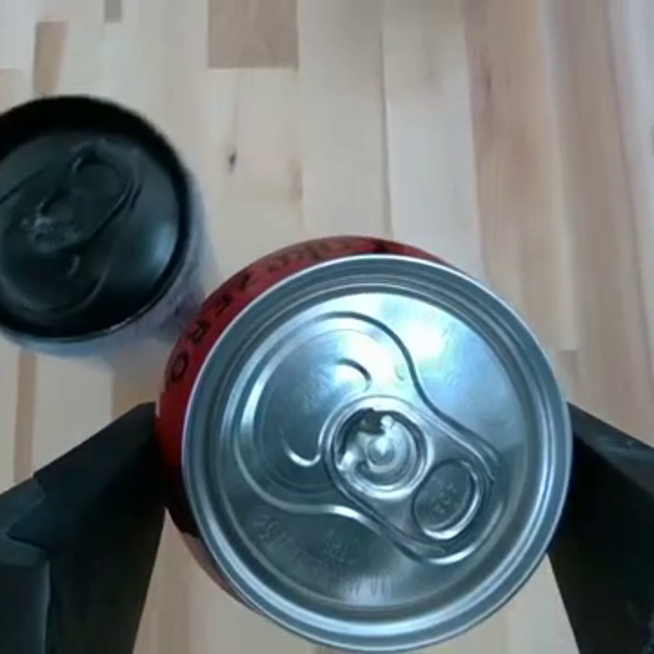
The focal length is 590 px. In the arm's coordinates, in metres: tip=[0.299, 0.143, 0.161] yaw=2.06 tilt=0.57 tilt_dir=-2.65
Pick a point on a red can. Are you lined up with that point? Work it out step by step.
Red can: at (364, 436)
Where the gripper would land: (332, 431)
Gap right in the picture ≈ 0.001 m
Gap up in the picture ≈ -0.002 m
Picture right, in the arm's axes = (cos(yaw), sin(yaw)) = (cos(2.06), sin(2.06)) = (-0.470, 0.883)
Picture up, in the arm's axes = (-sin(yaw), cos(yaw)) = (-0.883, -0.470)
Move = gap right * picture right + gap up * picture up = 0.001 * (-0.470, 0.883) + (-0.002) * (-0.883, -0.470) = (0.001, 0.002) m
Target = tip + move = (0.299, 0.143) + (0.001, 0.002) = (0.300, 0.145) m
Distance to move = sqrt(0.001^2 + 0.002^2) = 0.002 m
Lined up (within 0.02 m)? 0.002 < 0.02, so yes
